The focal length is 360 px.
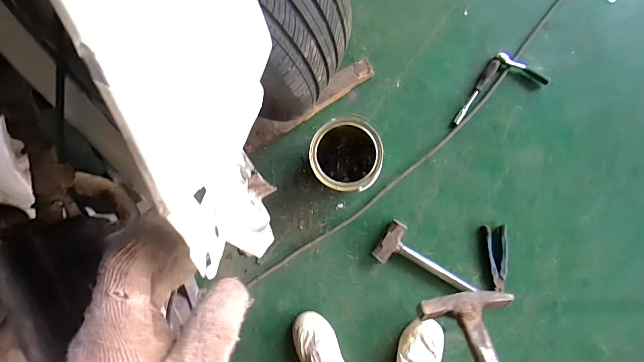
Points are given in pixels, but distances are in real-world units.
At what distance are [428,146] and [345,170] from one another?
222mm

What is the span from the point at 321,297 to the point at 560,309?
1.983 ft

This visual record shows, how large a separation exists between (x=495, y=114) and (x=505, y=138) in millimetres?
66

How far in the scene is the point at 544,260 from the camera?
91.8cm

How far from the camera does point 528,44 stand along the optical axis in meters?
0.893

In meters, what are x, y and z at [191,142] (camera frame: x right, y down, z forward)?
(-0.083, -0.024, 0.227)

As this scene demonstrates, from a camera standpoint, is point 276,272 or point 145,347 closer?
point 145,347

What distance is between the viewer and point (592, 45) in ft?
2.810

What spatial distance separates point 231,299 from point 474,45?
3.048 ft

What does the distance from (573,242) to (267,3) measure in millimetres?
943

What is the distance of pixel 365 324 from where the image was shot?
3.074ft

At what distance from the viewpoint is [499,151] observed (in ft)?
2.970

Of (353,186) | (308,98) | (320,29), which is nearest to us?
(320,29)

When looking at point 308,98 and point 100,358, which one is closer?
point 100,358

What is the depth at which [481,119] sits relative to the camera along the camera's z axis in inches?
35.46

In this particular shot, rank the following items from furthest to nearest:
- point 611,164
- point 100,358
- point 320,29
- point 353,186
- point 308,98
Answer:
point 611,164, point 353,186, point 308,98, point 320,29, point 100,358

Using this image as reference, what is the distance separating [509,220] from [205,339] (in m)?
0.916

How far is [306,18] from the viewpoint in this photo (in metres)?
0.480

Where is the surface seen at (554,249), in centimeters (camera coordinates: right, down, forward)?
(60.4, 17.7, 93.0)

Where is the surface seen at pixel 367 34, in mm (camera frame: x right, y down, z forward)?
(119, -386, 945)

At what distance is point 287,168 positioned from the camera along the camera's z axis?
37.41 inches

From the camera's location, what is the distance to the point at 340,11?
54.0cm

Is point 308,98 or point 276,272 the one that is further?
point 276,272
